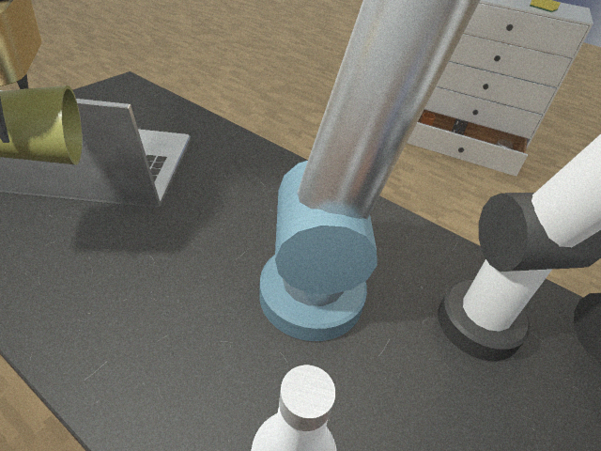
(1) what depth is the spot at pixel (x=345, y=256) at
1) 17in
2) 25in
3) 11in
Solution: 1
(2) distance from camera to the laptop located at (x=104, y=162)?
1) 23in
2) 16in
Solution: 1
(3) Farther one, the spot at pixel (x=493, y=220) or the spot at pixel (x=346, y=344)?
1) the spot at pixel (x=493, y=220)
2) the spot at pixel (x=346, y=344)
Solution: 2
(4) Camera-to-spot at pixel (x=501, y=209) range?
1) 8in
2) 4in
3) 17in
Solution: 3
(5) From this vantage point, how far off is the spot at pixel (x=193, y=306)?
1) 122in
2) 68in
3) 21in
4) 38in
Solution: 3
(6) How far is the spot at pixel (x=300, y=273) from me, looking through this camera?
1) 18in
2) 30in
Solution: 1
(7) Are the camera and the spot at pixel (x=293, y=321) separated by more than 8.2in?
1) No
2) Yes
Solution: 2
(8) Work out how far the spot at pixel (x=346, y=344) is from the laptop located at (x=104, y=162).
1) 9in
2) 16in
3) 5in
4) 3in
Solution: 2
